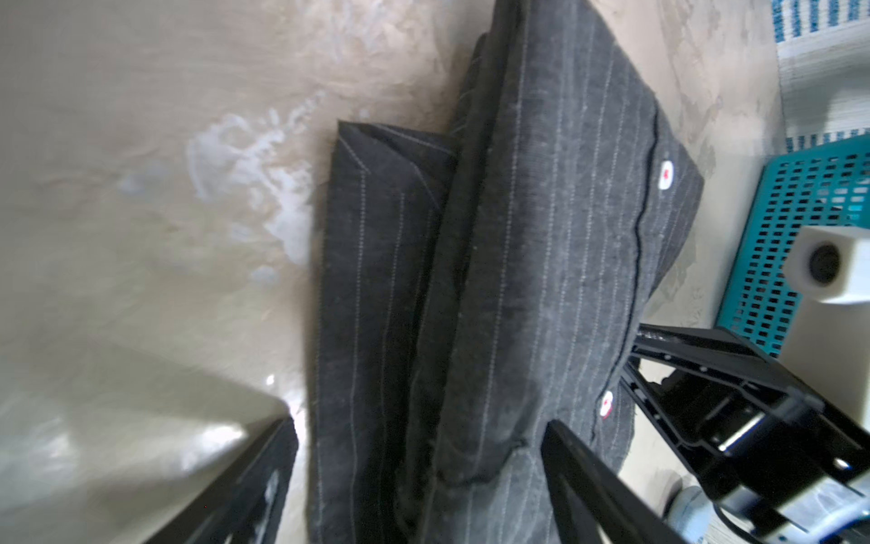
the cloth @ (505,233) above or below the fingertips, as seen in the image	above
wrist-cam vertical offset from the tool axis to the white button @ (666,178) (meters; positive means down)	-0.06
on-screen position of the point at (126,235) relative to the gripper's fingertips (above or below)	above
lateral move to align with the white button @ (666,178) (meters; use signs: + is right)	0.12
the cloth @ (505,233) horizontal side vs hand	right
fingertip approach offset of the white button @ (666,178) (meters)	0.08
